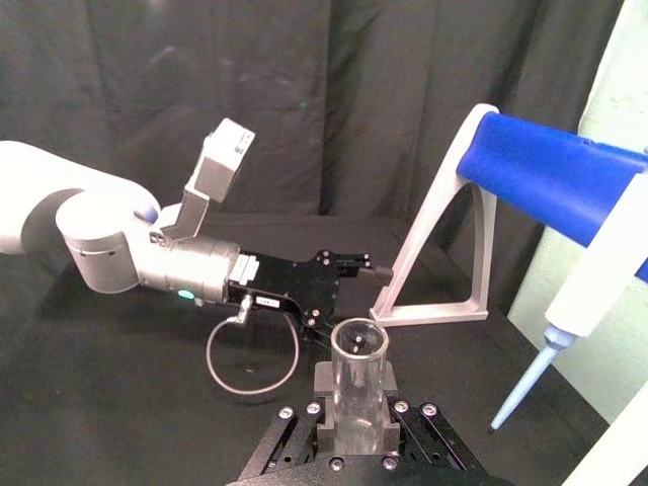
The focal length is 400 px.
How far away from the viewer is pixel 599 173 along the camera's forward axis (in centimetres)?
28.2

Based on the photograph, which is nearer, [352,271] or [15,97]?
[352,271]

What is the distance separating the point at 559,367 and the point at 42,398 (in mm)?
906

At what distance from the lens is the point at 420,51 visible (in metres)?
0.705

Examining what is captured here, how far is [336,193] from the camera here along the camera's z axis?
0.828m

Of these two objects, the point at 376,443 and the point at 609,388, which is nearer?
the point at 376,443

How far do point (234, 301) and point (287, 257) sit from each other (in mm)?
298

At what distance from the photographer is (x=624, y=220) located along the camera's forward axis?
0.230 metres

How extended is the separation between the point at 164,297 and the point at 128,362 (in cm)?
11.9

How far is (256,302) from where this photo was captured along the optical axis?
360 mm

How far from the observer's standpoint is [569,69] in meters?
0.721

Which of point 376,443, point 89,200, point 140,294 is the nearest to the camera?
point 376,443

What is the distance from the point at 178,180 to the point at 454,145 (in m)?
0.533

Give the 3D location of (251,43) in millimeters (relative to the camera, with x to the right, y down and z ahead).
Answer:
(-119, -334, 659)

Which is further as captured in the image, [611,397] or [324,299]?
[611,397]

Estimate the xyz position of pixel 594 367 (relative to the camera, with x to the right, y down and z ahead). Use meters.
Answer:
(0.528, 0.240, 0.768)

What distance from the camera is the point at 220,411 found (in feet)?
1.219

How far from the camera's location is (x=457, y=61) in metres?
0.718

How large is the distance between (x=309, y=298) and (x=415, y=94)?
0.540 meters

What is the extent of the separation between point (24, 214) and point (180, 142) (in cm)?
41.9

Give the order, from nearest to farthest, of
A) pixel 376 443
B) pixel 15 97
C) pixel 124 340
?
pixel 376 443, pixel 124 340, pixel 15 97

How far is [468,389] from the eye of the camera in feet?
1.423

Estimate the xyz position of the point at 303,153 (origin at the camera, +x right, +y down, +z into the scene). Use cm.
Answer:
(-3.8, -17.3, 76.3)
